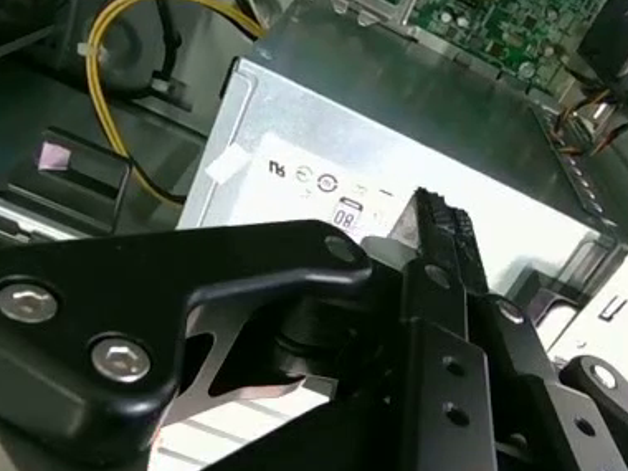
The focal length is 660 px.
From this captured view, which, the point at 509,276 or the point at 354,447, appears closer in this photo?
the point at 354,447

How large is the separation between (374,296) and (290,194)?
0.114 meters

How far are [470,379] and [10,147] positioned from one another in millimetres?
262

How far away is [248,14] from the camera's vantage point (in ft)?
1.085

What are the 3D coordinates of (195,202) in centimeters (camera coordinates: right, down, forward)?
(-4.0, -1.1, 23.2)

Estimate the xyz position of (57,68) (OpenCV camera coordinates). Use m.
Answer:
(-0.135, -0.088, 0.367)

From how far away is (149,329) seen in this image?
81 mm

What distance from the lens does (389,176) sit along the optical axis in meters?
0.218

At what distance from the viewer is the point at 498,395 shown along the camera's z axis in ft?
0.344

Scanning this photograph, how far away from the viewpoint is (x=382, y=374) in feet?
0.331

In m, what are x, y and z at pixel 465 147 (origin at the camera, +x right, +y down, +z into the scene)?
(0.053, -0.031, 0.228)

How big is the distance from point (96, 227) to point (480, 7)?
0.210 m

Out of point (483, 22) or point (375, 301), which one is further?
point (483, 22)

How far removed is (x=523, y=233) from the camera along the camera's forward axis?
22.1 centimetres

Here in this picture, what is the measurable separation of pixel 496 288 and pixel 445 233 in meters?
0.095

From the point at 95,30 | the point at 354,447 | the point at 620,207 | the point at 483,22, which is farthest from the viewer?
the point at 483,22

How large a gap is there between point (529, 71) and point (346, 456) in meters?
0.297

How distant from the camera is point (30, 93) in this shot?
1.142 ft

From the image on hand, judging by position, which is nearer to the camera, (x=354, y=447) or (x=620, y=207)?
(x=354, y=447)

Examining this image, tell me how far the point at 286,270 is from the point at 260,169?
0.123 metres

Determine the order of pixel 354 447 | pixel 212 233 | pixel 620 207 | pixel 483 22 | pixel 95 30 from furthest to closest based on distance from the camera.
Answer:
1. pixel 483 22
2. pixel 95 30
3. pixel 620 207
4. pixel 212 233
5. pixel 354 447

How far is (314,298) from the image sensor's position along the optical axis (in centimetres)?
10.8

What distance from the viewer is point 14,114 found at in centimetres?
32.5
